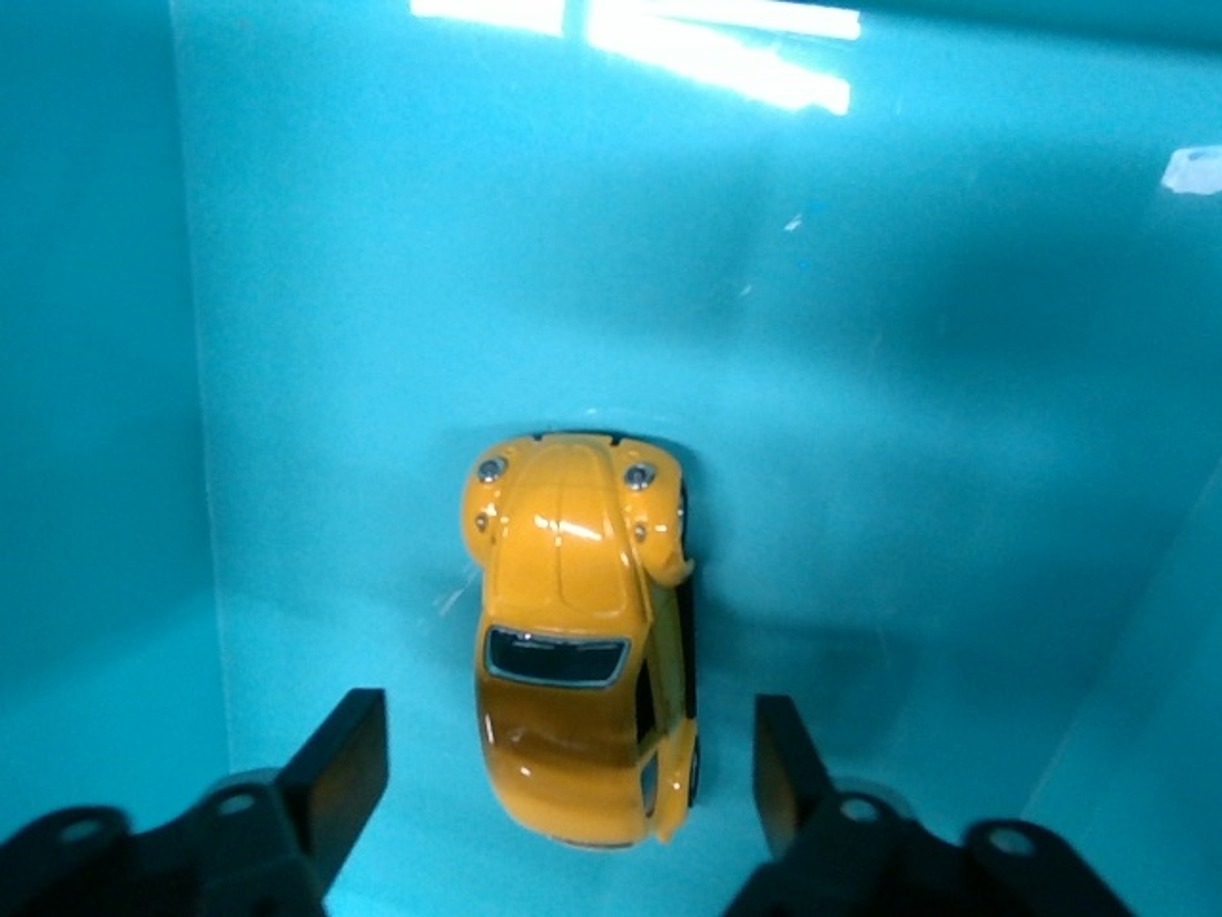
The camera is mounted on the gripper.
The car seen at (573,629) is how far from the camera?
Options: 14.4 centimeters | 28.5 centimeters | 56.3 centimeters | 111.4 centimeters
14.4 centimeters
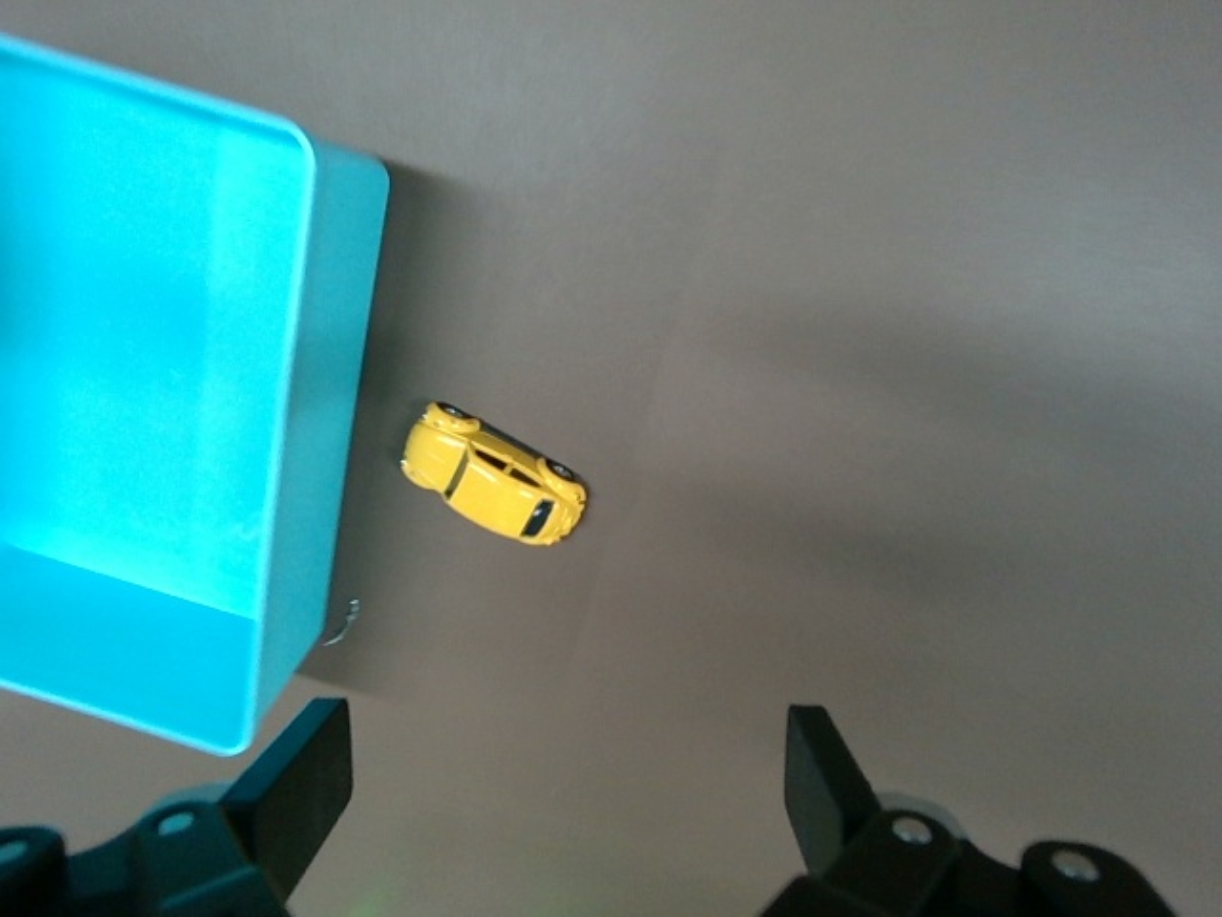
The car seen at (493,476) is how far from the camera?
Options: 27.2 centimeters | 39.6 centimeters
39.6 centimeters
